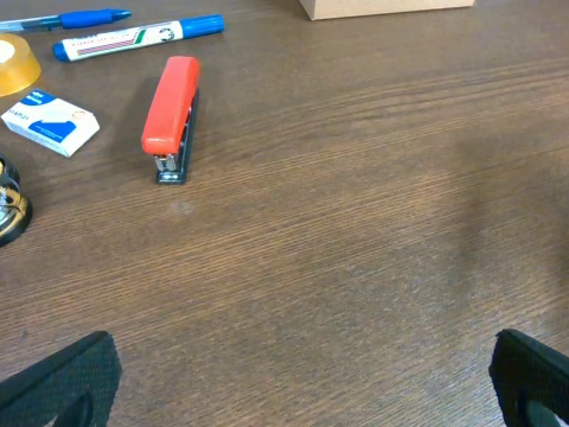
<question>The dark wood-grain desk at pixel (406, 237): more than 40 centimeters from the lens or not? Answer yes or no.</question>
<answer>No.</answer>
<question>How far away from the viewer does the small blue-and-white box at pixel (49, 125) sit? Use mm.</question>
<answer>The camera is 258 millimeters from the small blue-and-white box at pixel (49, 125).</answer>
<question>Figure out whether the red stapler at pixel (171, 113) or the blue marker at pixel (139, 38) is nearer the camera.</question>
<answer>The nearer one is the red stapler.</answer>
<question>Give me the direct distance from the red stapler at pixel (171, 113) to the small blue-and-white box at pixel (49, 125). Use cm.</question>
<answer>approx 8.7 centimeters</answer>
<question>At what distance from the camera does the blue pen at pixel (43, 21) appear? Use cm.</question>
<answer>It's about 33.7 centimeters away.</answer>
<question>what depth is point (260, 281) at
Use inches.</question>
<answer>It's 8.6 inches away.</answer>
